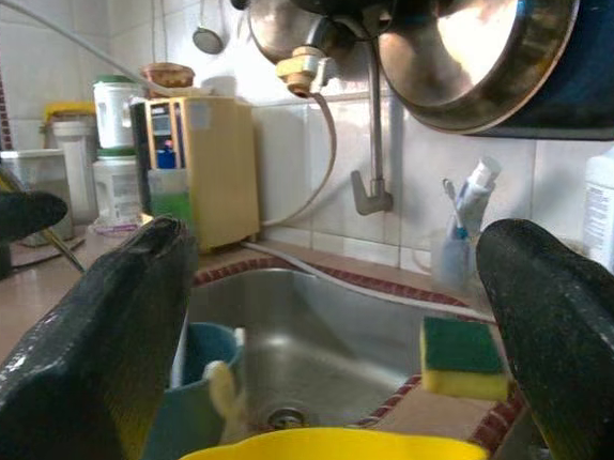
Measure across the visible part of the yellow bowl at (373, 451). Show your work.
Real span ~ 13.7 cm
Opposite edges: (202, 451), (485, 451)
Span in the image = 485 - 202 = 283 px
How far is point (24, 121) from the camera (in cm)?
108.8
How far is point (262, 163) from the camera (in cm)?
88.6
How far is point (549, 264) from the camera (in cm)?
7.4
